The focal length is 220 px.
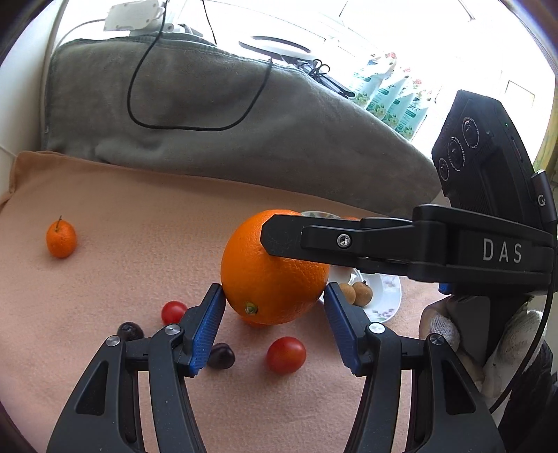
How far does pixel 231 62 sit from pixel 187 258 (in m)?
0.23

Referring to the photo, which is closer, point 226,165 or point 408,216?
point 226,165

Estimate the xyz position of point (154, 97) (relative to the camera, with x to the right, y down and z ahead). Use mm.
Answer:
(-145, -161, 189)

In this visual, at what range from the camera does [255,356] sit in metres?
0.16

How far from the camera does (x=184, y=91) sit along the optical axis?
0.643ft

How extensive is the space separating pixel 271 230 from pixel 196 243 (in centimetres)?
15.3

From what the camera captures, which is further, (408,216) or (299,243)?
(408,216)

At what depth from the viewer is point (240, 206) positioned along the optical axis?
28.9 centimetres

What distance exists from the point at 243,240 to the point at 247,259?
12 mm

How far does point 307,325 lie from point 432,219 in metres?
0.18

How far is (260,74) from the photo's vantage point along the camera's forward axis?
213 millimetres

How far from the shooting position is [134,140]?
0.23 m

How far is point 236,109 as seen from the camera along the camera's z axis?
9.14 inches

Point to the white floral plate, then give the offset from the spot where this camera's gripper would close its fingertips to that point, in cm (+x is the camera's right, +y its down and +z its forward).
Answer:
(389, 296), offset (14.8, 5.0, 11.1)

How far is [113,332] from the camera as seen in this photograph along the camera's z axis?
120mm

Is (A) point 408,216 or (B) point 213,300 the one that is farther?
(A) point 408,216

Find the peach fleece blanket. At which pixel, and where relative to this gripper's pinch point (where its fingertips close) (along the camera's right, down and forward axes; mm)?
(122, 223), offset (-168, -44, 63)

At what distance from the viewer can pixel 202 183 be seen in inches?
11.39

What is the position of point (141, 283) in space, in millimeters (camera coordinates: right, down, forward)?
(-120, 47, 161)

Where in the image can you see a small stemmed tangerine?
(61, 239)
